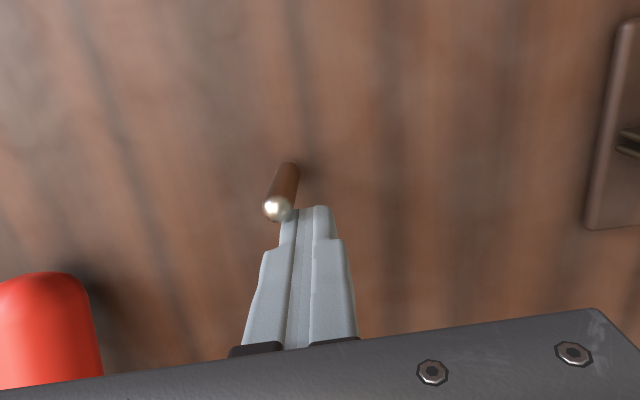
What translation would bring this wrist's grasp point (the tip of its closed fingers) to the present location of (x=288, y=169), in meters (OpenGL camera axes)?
(-0.011, 0.026, -0.013)

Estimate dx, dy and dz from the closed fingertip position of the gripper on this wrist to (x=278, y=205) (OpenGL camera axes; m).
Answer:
(-0.012, 0.010, 0.019)

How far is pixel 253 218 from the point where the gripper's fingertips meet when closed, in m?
0.06

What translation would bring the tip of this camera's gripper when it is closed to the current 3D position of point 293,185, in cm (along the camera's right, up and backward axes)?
(-0.8, 1.8, -0.1)

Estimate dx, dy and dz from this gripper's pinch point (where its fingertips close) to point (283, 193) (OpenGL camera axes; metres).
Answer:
(-0.010, 0.014, 0.014)

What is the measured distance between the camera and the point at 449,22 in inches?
6.18

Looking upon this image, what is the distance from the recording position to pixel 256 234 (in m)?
0.20

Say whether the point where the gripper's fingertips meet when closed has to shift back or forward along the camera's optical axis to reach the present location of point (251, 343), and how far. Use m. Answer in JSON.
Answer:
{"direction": "back", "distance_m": 0.068}

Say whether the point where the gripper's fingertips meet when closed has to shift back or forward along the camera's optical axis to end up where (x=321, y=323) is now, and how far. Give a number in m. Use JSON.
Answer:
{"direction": "back", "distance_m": 0.067}

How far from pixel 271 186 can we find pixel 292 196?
0.01 meters

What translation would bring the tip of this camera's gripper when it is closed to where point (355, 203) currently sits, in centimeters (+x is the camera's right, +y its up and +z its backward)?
(2.3, 1.0, -4.1)

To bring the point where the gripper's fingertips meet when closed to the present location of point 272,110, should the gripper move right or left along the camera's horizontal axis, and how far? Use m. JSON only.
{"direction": "left", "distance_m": 0.019}

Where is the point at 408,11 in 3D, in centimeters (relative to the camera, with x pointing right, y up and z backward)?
(3.8, 8.1, -15.5)

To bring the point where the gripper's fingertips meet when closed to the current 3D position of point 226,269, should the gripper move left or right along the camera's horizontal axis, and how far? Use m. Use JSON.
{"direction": "left", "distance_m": 0.051}

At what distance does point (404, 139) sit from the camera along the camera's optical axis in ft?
0.59

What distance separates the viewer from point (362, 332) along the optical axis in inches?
9.10

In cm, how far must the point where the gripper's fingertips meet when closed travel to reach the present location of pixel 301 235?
2.5

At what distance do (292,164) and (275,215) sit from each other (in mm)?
47

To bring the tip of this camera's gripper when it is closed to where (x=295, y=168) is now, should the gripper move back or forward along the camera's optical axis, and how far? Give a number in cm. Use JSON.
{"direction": "forward", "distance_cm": 2.0}
